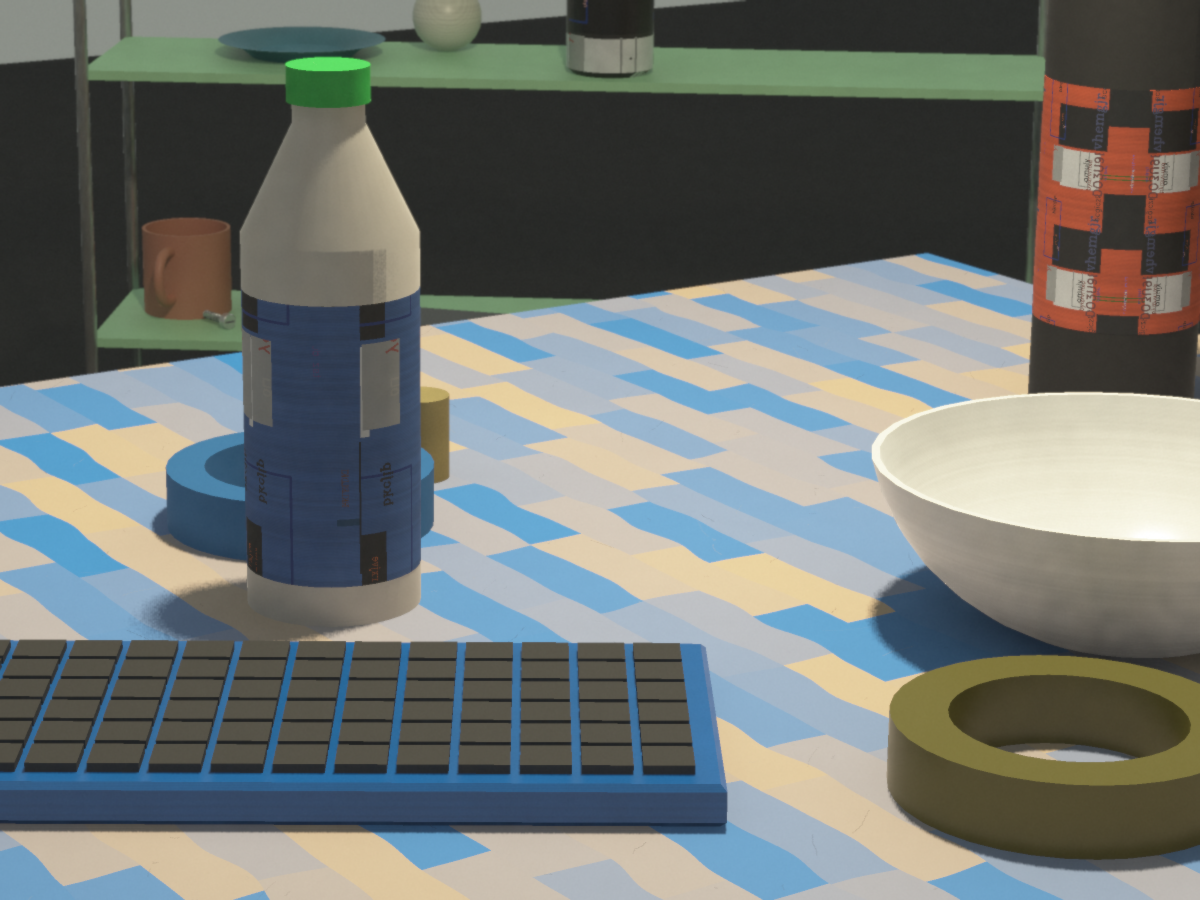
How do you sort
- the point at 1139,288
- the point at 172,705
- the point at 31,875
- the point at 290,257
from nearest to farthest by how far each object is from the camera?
the point at 31,875 < the point at 172,705 < the point at 290,257 < the point at 1139,288

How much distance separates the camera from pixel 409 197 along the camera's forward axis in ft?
16.013

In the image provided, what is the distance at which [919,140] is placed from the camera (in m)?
5.397

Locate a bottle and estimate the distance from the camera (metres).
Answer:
(331,367), 1.103 metres

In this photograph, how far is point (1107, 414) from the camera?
1.220m

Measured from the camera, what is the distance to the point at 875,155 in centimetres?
526.1

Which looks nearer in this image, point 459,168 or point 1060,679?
point 1060,679

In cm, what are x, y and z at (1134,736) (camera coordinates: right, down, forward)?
(17.4, 9.3, 101.7)

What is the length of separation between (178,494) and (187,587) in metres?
0.059

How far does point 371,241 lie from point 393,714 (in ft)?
0.600

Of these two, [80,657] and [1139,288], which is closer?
[80,657]

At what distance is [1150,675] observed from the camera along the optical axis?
3.357 ft

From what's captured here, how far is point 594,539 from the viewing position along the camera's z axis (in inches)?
48.52

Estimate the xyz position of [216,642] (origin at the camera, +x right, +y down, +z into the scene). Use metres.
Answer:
(-0.131, 0.066, 1.063)

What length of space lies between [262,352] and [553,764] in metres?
0.225

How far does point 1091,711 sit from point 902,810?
0.288 feet

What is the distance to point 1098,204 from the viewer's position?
138.4 cm

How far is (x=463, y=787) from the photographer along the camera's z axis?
3.128 feet
